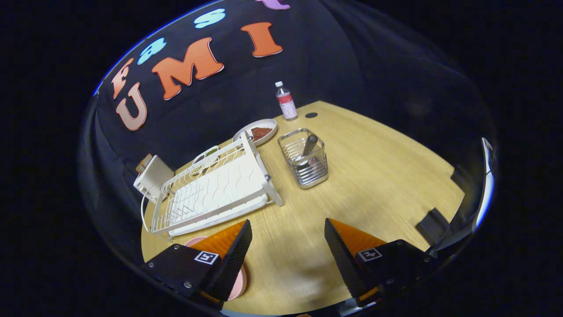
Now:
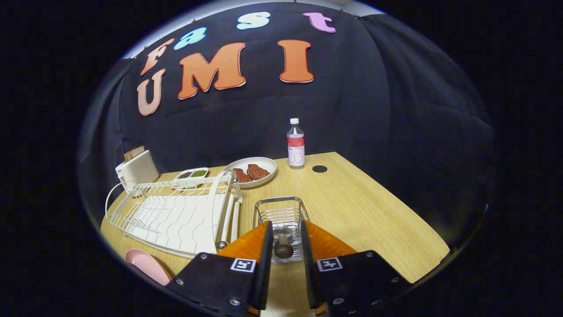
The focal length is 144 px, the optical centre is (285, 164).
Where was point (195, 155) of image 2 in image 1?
[197, 143]
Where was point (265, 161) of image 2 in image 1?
[265, 122]
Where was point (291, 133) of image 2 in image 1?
[279, 93]
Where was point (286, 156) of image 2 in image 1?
[280, 113]
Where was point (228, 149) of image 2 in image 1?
[228, 124]
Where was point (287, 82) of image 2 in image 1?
[260, 57]
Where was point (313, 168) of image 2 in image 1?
[306, 116]
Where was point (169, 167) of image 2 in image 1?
[180, 161]
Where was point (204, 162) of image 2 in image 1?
[211, 143]
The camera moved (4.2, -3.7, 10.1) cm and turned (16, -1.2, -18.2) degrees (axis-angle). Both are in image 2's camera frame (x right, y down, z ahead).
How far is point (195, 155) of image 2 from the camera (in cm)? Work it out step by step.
Same point in image 1: (197, 143)
Lens distortion: too large to triangulate
Depth by eye ≈ 61.9 cm
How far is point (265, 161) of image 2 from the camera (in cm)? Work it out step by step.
Same point in image 1: (265, 122)
Lens distortion: too large to triangulate
Depth by eye ≈ 53.0 cm
